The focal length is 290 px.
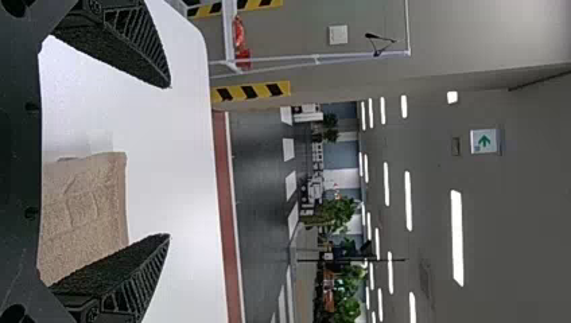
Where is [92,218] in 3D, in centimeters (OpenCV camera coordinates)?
(-20.3, 6.1, 30.3)

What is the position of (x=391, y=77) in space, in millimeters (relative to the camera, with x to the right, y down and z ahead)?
(717, -564, 1973)

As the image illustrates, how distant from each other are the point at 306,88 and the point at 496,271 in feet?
9.15

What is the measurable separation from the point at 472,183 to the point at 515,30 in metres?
2.08

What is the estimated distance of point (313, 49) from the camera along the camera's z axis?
2.04 meters

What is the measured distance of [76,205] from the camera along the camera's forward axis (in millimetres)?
285

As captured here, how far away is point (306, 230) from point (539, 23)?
756.9cm

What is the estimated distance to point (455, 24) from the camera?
1.89 metres

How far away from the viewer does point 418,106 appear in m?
5.31

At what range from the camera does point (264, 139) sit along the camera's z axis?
5027 mm

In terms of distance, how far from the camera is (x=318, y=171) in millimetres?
9111

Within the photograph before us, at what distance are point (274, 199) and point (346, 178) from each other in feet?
12.90

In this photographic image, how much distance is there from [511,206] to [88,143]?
11.014 ft

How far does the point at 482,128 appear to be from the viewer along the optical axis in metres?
3.11

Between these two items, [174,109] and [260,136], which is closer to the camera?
[174,109]

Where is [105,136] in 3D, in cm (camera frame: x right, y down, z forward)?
(-21.0, -2.8, 33.9)

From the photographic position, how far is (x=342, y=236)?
854.4 cm

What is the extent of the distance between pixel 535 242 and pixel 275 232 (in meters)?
3.84

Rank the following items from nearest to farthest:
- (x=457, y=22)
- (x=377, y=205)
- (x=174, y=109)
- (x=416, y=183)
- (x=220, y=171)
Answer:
1. (x=174, y=109)
2. (x=457, y=22)
3. (x=220, y=171)
4. (x=416, y=183)
5. (x=377, y=205)

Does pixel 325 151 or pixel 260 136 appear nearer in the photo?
pixel 260 136

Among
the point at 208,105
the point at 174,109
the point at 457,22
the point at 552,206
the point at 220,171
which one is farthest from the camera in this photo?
the point at 220,171

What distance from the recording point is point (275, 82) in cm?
209.9

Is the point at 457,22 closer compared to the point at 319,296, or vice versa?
the point at 457,22
